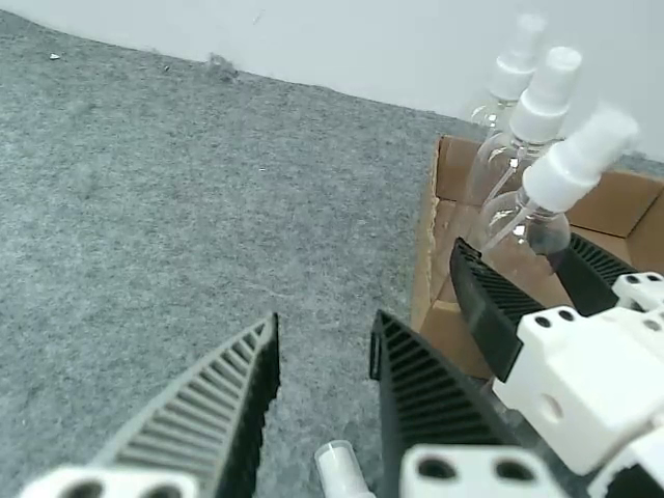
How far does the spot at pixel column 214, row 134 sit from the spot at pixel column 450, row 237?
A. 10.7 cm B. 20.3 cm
B
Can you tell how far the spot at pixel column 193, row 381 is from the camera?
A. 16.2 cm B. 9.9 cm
B
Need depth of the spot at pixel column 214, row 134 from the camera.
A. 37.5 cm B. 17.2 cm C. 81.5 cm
A
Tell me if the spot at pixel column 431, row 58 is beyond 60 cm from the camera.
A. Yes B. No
B
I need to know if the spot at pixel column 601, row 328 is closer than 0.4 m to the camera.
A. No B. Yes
B
